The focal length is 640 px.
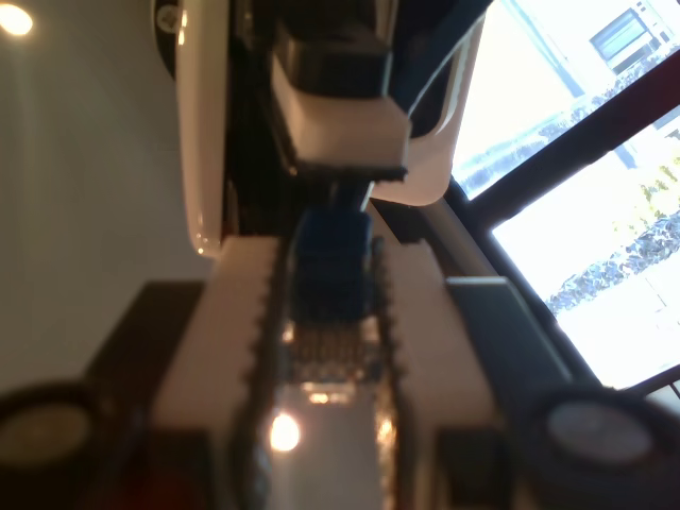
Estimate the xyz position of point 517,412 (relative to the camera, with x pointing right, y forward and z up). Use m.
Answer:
(0.021, 0.076, -0.018)

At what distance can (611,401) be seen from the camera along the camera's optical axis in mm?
76

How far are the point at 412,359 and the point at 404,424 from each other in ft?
0.044

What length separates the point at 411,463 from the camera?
70 mm

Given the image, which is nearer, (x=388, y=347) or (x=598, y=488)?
(x=598, y=488)

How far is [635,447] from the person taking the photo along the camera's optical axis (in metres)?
0.069

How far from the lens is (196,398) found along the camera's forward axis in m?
0.078

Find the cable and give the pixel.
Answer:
(332,278)

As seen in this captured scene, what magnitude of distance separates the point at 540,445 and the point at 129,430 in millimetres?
45

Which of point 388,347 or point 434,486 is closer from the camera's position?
point 434,486

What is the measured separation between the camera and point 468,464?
0.225 feet

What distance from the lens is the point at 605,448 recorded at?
0.227 feet

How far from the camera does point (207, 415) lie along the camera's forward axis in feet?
0.248

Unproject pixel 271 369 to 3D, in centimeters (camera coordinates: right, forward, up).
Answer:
(-0.8, 7.7, -1.3)

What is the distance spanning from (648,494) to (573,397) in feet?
0.048

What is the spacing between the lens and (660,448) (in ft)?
0.226

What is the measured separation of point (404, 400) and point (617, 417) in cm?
2.4
